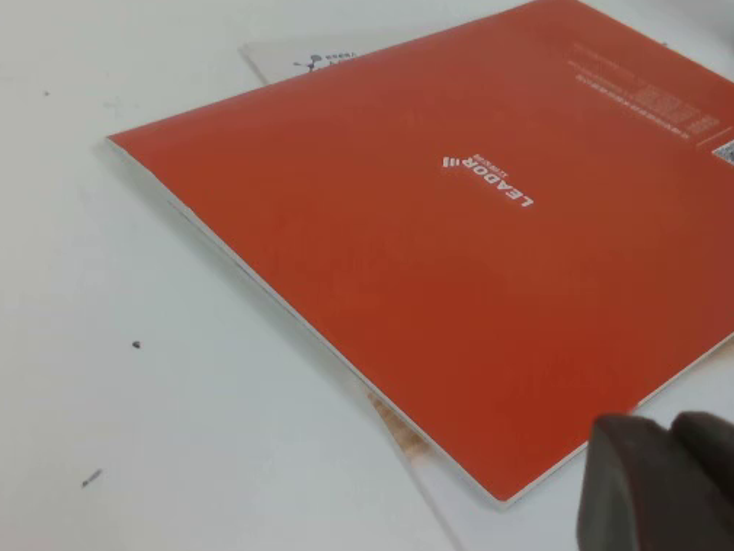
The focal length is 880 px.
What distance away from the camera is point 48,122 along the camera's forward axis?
0.38 m

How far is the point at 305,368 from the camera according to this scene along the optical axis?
29.0cm

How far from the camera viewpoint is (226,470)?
25.8 centimetres

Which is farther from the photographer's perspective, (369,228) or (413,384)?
(369,228)

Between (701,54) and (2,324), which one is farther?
(701,54)

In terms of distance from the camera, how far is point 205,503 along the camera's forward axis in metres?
0.25

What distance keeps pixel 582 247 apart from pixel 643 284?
0.085 ft

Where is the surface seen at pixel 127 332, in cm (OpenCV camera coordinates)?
(-8.1, 1.9, 29.5)

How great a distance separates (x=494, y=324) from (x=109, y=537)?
0.14 metres

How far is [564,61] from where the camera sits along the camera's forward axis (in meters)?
0.45

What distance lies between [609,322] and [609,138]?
120mm

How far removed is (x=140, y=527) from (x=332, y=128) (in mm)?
199

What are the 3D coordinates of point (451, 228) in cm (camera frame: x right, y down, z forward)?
(3.2, -1.8, 33.8)

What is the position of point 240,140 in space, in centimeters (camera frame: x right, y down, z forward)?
(-5.3, -5.7, 36.9)

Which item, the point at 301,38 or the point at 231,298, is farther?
the point at 301,38

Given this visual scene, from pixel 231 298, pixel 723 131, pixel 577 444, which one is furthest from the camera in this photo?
pixel 723 131

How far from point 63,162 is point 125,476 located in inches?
6.34

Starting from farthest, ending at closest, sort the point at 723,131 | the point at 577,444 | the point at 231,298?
the point at 723,131 → the point at 231,298 → the point at 577,444

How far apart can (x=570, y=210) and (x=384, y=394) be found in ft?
0.41

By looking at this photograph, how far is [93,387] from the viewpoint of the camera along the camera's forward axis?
27.7cm

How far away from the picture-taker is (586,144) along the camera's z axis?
1.282 ft

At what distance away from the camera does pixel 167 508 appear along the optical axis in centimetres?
24.7

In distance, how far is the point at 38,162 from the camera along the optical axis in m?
0.36
